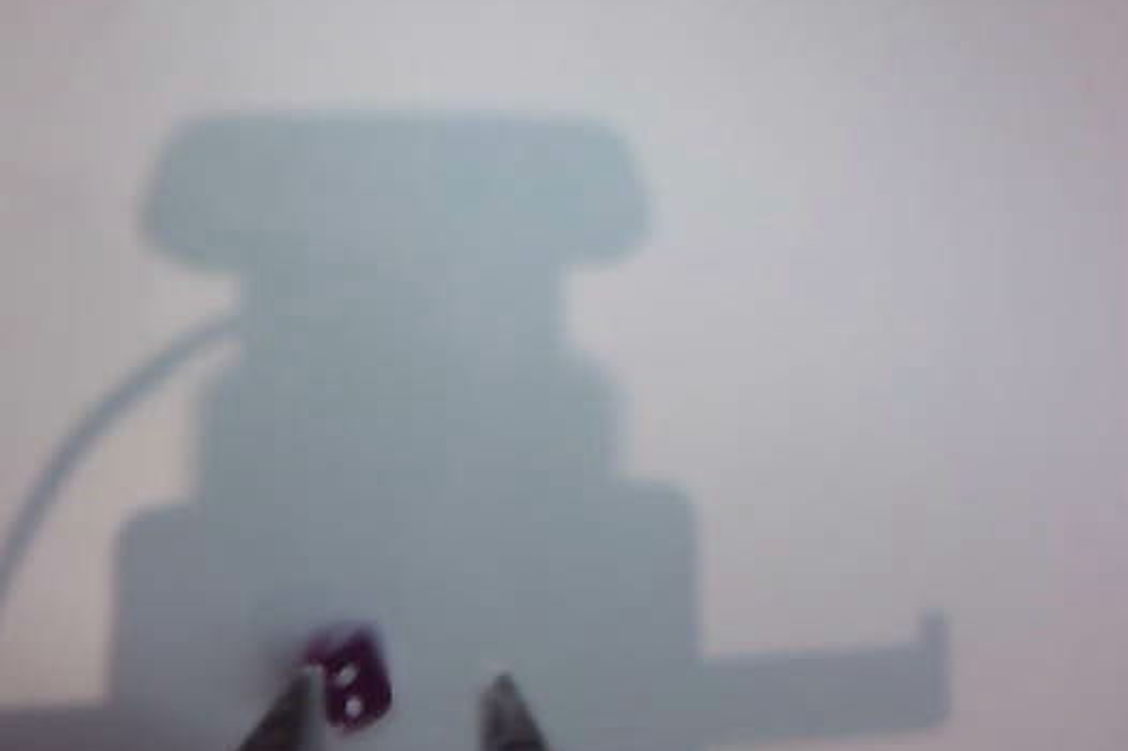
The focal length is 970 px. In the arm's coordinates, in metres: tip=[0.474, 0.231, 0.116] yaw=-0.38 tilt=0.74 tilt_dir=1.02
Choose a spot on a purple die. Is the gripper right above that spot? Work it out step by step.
Purple die: at (352, 683)
Spot straight below the gripper: (381, 588)
Gap right in the image ≈ -0.005 m
Gap up in the image ≈ -0.013 m
Image right, in the arm's axes = (cos(yaw), sin(yaw)) = (cos(-0.38), sin(-0.38)) = (0.929, -0.371)
Image up, in the arm's axes = (-sin(yaw), cos(yaw)) = (0.371, 0.929)
Move = gap right × image right + gap up × image up = -0.005 × (0.929, -0.371) + (-0.013) × (0.371, 0.929) = (-0.009, -0.010) m
Goal = tip + move = (0.474, 0.231) + (-0.009, -0.010) = (0.465, 0.221) m
Length of the move = √((-0.009)² + (-0.010)²) = 0.013 m
Lined up (within 0.02 m)? 0.013 < 0.02, so yes
